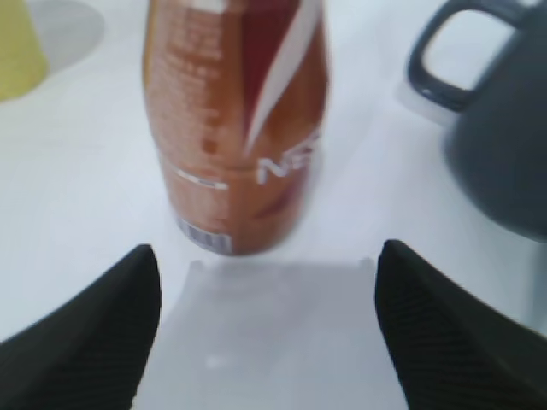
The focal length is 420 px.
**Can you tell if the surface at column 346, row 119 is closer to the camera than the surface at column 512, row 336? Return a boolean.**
false

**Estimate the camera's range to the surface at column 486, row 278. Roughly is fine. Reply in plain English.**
Estimated at 17 cm.

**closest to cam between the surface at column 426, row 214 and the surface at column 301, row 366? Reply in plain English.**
The surface at column 301, row 366 is closer.

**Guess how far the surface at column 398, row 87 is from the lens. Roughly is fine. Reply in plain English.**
Close to 26 cm.

